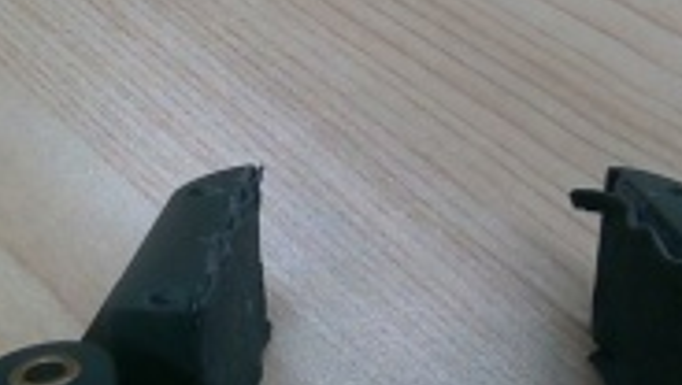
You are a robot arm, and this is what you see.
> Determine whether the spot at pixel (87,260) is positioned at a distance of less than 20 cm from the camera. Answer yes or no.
yes
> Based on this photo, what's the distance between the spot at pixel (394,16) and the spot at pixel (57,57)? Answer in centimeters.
The distance is about 5.8 cm.
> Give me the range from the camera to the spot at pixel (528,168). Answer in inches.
Roughly 4.8 in from the viewpoint.
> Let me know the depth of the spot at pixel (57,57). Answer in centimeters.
Somewhere near 13.7 cm.
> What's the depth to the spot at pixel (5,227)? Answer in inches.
4.7 in from the camera.
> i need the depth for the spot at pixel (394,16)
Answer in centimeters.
The camera is 13.9 cm from the spot at pixel (394,16).
